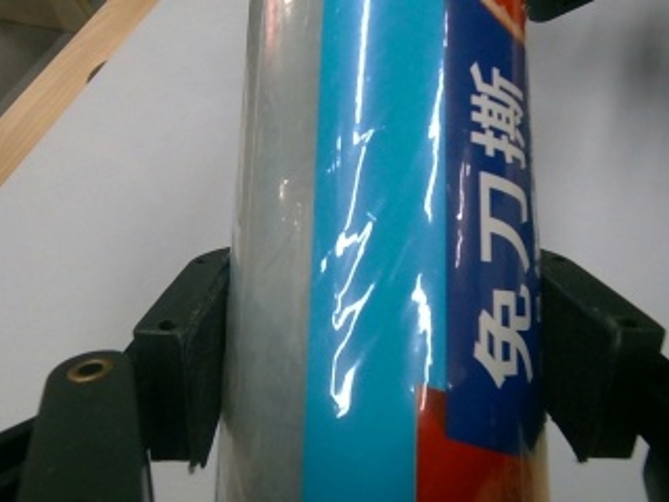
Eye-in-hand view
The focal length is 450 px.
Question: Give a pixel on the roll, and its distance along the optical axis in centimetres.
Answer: <387, 252>, 6.3 cm

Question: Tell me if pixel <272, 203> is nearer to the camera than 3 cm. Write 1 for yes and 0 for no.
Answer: 0

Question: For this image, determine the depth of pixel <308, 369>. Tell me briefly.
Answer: The camera is 6.2 cm from pixel <308, 369>.

